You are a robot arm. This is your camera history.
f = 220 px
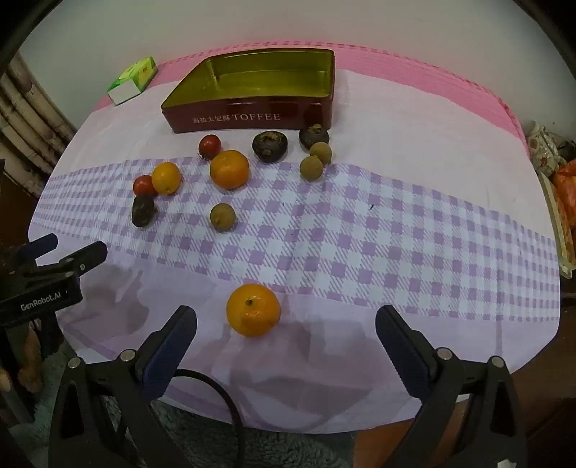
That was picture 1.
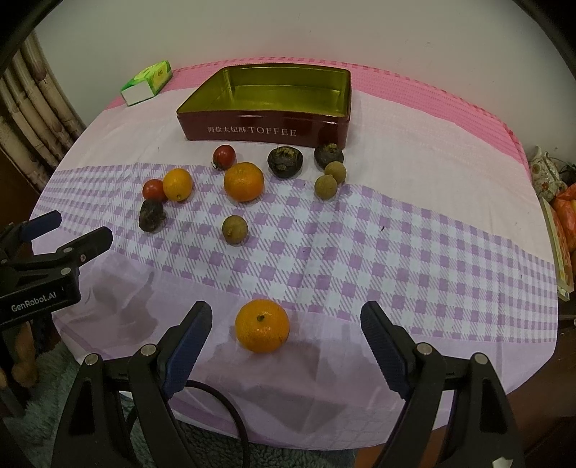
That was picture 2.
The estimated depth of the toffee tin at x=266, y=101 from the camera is 12 inches.
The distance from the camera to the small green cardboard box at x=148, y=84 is 14 inches.
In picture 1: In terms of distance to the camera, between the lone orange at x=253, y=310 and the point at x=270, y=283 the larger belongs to the point at x=270, y=283.
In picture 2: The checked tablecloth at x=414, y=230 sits 8 inches from the camera.
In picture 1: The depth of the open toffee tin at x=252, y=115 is 9 inches.
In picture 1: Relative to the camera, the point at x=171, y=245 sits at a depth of 8 inches.
